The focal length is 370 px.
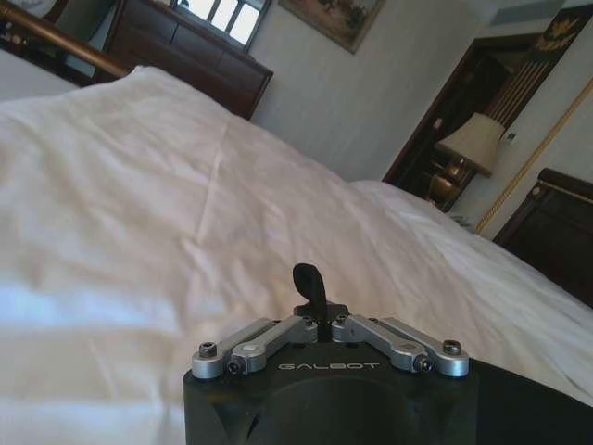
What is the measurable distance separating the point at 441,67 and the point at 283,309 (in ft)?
12.552

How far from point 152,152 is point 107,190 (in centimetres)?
19.0

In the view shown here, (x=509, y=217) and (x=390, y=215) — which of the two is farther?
(x=509, y=217)

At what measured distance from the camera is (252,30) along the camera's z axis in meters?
3.080

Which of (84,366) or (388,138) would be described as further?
(388,138)

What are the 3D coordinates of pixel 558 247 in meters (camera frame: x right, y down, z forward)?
(1.371, 0.102, 1.917)

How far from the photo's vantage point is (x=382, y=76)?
346.9cm

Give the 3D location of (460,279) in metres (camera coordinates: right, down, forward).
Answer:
(0.445, 0.142, 0.999)

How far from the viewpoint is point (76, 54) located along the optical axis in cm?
132.5

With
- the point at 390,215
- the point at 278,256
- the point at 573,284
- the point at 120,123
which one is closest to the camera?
the point at 278,256

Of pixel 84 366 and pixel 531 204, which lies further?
pixel 531 204

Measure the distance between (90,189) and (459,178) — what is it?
2588mm

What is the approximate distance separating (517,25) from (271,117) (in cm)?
219.4

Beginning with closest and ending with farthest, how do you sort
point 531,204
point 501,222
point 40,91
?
point 40,91 → point 531,204 → point 501,222

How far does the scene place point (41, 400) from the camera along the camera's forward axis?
0.599 ft

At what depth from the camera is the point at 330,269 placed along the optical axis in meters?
0.565

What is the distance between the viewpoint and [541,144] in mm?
2305

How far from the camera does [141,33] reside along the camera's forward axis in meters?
2.577

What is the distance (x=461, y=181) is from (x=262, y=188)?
2.254 m

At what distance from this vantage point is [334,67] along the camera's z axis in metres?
3.360

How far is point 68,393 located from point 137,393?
0.114ft

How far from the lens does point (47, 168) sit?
1.206 feet

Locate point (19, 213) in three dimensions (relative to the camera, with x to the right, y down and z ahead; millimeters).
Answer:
(-219, -11, 284)
